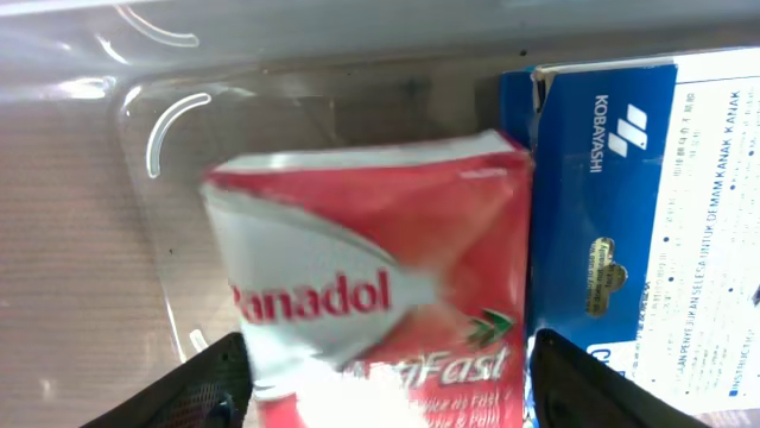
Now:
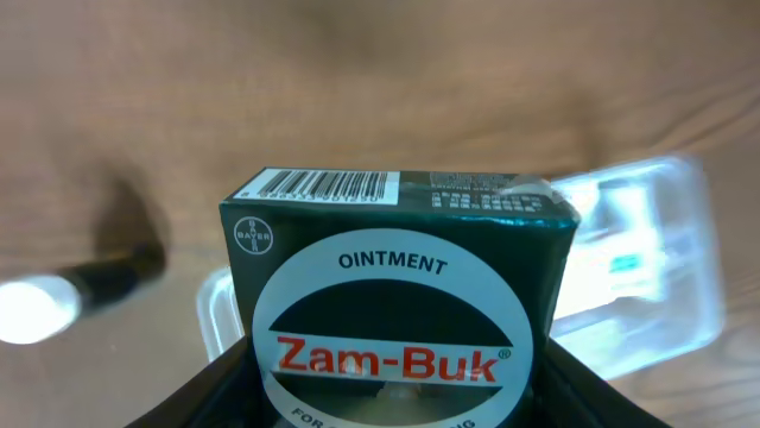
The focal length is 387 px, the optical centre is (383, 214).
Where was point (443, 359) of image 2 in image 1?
moved
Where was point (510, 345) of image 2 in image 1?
moved
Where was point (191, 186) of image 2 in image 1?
out of view
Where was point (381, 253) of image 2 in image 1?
moved
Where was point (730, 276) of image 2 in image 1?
out of view
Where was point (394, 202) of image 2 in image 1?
moved
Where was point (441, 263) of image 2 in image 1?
moved
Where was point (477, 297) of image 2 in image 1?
moved
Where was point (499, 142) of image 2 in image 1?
out of view
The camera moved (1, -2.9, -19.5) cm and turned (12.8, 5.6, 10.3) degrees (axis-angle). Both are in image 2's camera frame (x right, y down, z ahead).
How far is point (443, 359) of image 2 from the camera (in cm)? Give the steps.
Match in image 1: it moved, so can't triangulate
Depth ≈ 7.2 cm
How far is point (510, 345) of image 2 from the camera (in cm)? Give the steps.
Match in image 1: it moved, so can't triangulate
Depth ≈ 7.0 cm
